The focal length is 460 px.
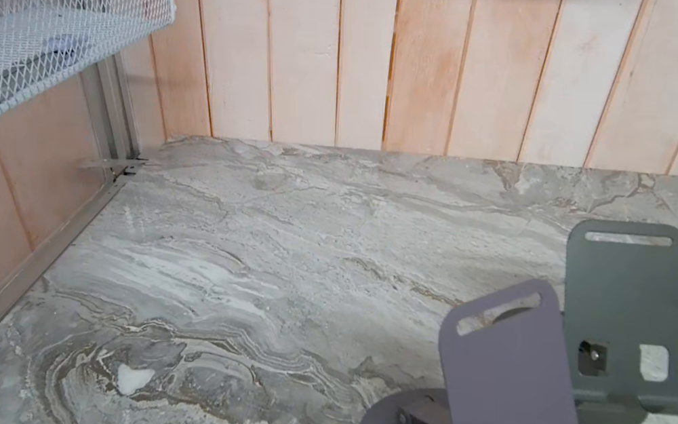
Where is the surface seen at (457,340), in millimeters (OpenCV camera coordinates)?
(40, 42, 160)

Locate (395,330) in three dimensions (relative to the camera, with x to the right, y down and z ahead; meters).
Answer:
(0.034, 0.071, 0.288)

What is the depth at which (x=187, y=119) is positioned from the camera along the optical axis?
498 millimetres

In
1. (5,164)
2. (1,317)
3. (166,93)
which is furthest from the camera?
(166,93)

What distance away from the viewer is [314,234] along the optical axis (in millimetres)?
365

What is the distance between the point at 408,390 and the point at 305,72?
1.036ft

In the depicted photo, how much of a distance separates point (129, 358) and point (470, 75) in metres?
0.375

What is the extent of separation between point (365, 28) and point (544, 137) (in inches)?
8.08

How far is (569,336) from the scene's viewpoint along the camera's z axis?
8.88 inches

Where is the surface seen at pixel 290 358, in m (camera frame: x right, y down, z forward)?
(-0.030, 0.081, 0.264)

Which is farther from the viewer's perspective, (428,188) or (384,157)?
(384,157)

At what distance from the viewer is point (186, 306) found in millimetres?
292

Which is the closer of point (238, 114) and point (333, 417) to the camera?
point (333, 417)

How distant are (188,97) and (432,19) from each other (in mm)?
257

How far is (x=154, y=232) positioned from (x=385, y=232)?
185 millimetres

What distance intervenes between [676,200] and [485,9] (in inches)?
9.38

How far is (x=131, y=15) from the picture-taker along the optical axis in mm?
324

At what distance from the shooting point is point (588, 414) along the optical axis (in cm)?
24.8

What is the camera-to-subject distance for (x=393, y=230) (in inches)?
14.81

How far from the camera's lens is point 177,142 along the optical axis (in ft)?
1.597

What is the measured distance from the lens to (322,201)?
0.406 metres

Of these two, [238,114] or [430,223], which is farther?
[238,114]

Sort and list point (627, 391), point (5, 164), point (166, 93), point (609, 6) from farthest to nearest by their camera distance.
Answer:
point (166, 93) > point (609, 6) > point (5, 164) > point (627, 391)
